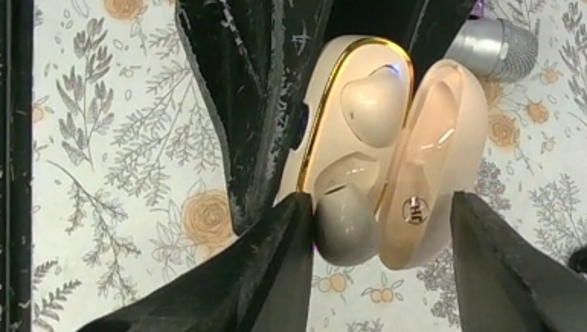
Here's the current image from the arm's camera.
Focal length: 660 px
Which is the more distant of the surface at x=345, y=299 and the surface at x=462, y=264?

the surface at x=345, y=299

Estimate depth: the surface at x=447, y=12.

180 mm

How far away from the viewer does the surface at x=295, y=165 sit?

166 mm

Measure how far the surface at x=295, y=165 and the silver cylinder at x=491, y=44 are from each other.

374 mm

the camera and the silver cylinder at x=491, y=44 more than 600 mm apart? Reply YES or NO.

NO

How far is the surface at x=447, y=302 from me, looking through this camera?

479 mm

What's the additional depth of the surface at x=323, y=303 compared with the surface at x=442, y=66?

306 mm

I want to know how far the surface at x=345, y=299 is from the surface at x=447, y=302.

77 mm

